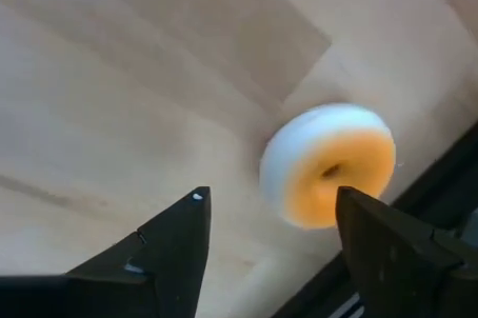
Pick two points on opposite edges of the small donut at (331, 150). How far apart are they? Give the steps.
Actual size ≈ 4.7 cm
Opposite edges: (268, 202), (384, 125)
Apparent size = sqrt((384 - 268)^2 + (202 - 125)^2) = 139 px
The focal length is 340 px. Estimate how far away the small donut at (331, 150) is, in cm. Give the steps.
Depth = focal length * actual size / apparent size = 340 * 4.7 / 139 = 11.5 cm
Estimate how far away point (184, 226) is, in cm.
7.7
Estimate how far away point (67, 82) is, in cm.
9.0
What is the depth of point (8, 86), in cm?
8.7
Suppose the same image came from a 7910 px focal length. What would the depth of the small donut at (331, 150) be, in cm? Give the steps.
Depth = focal length * actual size / apparent size = 7910 * 4.7 / 139 = 267.5 cm
